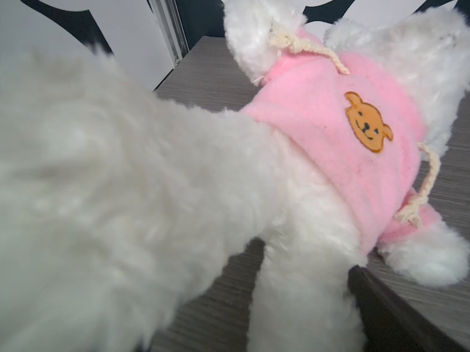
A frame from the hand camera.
Looking down from my wrist, is the teddy bear near [302, 188] off to my left? Yes or no? -> no
by how far is the teddy bear near [302, 188] above or below the gripper axis in the wrist cam image -> up: 3.7 cm
how far is the teddy bear near [302, 188] in front of gripper along the direction its pointing -> 1.9 cm
